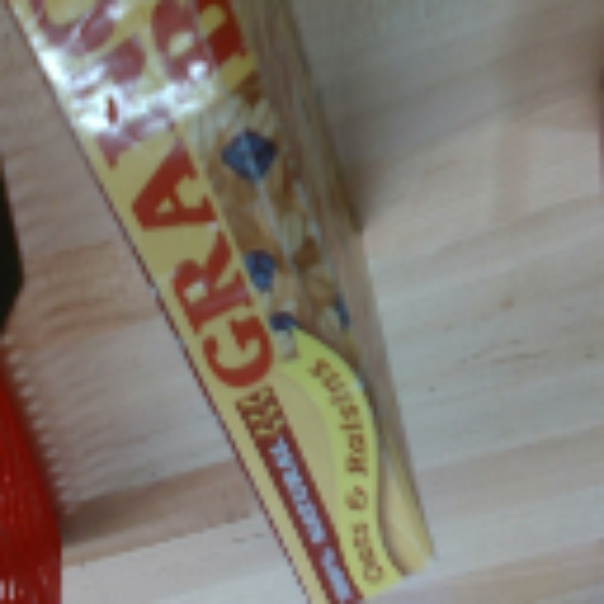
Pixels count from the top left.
> From this vantage point, how far off is the snack bar near (261, 309)?
A: 134 mm B: 640 mm C: 380 mm D: 226 mm
A
> Could you estimate how far pixel (129, 403) is from the camera?
A: 303 mm B: 541 mm
A
> camera to pixel (460, 507) longer than camera to pixel (412, 540)?
A: No B: Yes
B
> farther from camera: pixel (559, 120) or pixel (233, 186)?
A: pixel (233, 186) B: pixel (559, 120)
B
> Where along the depth axis is pixel (417, 431), counting from the camera?
A: 324 mm B: 853 mm C: 526 mm
A
